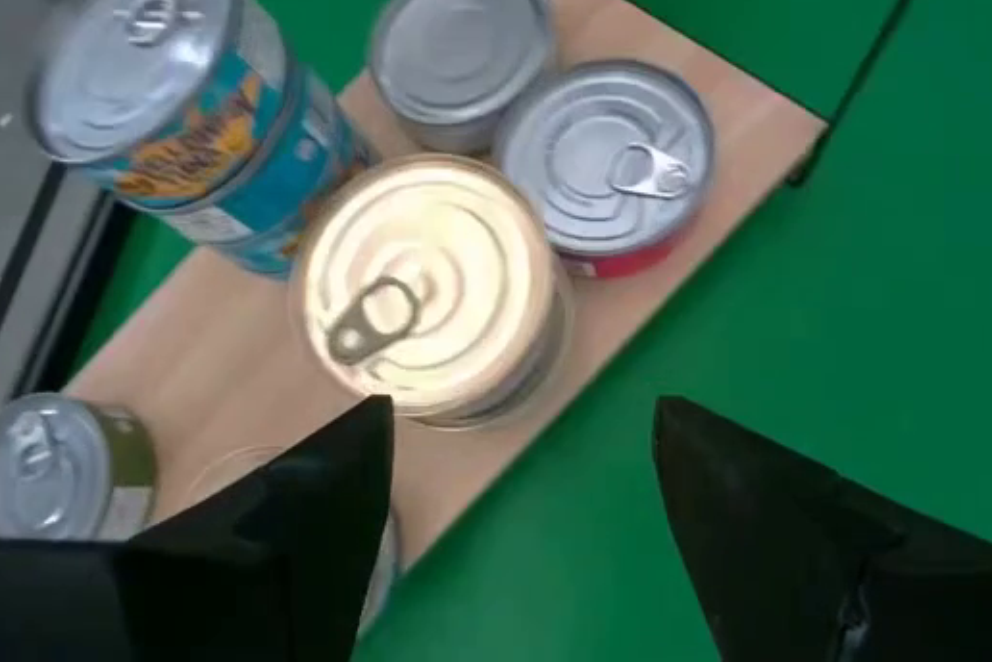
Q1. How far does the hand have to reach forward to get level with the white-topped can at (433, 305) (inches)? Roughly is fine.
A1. 4 inches

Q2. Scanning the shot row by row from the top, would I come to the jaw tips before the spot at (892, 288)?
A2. No

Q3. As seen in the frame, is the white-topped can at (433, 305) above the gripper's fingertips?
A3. Yes

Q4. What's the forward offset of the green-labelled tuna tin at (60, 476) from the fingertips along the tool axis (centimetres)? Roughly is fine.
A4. 15 centimetres

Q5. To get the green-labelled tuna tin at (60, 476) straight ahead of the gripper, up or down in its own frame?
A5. Down

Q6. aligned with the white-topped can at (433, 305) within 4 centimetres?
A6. Yes

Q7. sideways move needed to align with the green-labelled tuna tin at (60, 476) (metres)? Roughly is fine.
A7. Left 0.20 metres

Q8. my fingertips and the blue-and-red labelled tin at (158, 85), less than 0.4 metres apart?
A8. Yes

